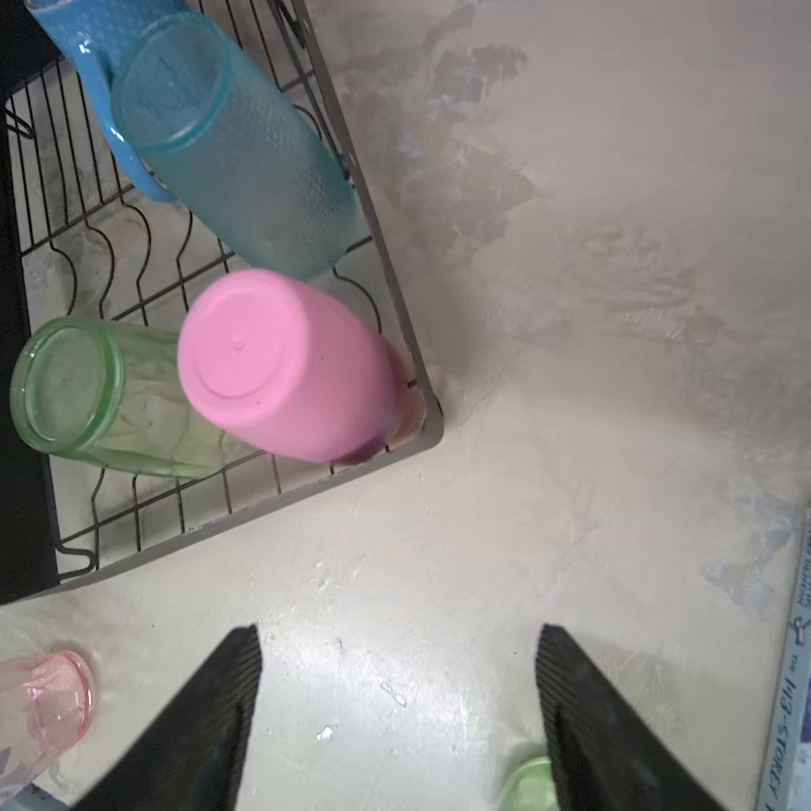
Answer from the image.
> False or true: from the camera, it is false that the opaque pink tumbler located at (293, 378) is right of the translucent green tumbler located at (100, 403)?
false
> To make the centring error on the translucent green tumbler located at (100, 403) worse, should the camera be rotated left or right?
right
